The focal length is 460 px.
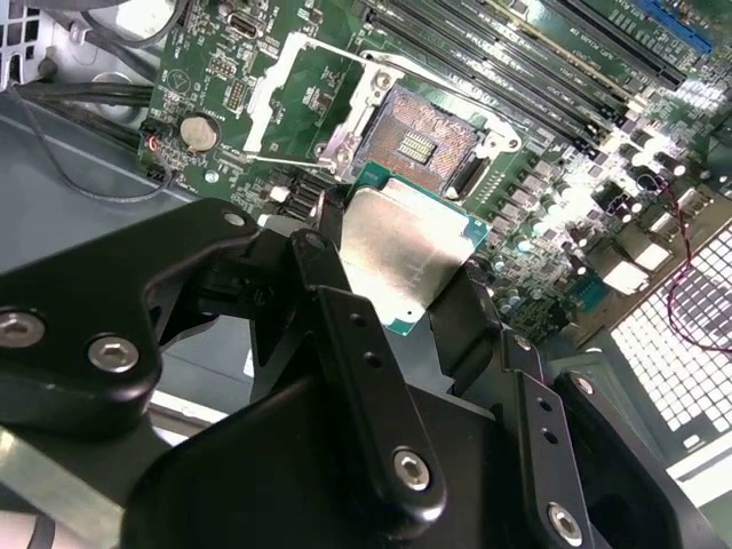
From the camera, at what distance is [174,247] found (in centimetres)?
8.9

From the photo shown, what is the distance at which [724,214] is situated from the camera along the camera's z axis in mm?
248

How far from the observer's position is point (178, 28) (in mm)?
229

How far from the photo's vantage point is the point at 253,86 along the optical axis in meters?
0.244

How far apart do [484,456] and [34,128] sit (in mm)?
271

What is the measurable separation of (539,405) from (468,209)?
200mm

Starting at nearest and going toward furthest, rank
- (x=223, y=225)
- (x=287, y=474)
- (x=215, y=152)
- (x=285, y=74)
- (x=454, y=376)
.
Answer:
(x=287, y=474) < (x=223, y=225) < (x=454, y=376) < (x=285, y=74) < (x=215, y=152)

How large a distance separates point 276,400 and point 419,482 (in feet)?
0.086

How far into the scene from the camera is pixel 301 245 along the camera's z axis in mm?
112

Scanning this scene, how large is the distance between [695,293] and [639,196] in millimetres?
66

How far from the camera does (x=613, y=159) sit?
262 millimetres

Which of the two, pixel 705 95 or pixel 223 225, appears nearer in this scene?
pixel 223 225

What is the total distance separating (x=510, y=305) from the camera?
0.315m

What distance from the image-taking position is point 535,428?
0.087 meters

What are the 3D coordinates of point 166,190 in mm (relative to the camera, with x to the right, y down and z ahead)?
(-119, -49, 272)

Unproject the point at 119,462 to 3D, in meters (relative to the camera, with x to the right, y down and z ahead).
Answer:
(-0.033, 0.026, 0.060)

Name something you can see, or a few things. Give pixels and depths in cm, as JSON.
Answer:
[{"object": "socket", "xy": [423, 142], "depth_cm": 25.7}, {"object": "cpu cover", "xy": [292, 96], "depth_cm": 24.7}]

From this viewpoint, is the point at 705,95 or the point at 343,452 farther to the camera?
the point at 705,95
